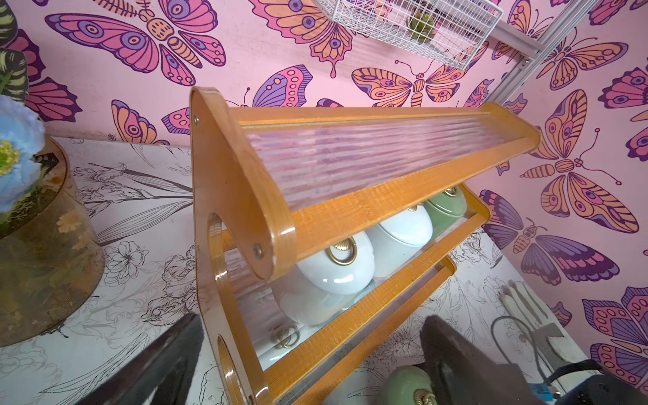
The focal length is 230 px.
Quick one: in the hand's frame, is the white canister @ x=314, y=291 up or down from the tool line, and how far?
It's 4.4 cm down.
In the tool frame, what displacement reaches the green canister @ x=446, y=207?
You'd move 16.2 cm to the right, 4.5 cm down and 17.9 cm forward.
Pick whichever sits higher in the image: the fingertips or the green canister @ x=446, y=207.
The green canister @ x=446, y=207 is higher in the image.
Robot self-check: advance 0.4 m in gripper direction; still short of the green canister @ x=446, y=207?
no
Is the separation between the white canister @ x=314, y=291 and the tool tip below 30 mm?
no
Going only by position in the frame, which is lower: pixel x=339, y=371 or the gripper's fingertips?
Pixel x=339, y=371 is lower in the frame.
